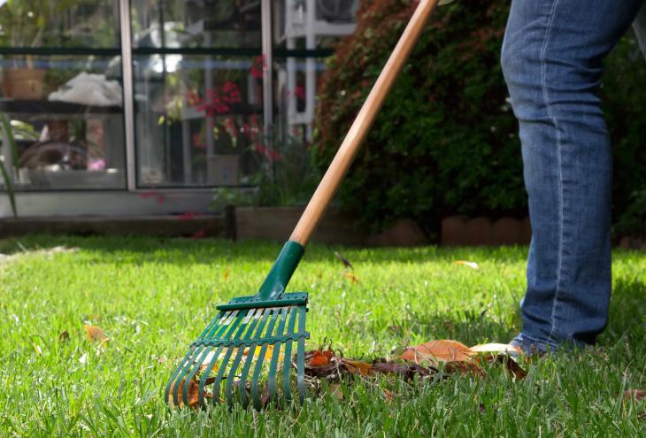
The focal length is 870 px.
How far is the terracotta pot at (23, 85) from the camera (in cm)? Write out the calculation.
Edge pixels: (2, 83), (44, 83)
True size: about 38.5 cm
Size in pixels = 44 - 2 = 42 px
Depth = focal length * true size / size in pixels = 870 * 38.5 / 42 = 797.5 cm
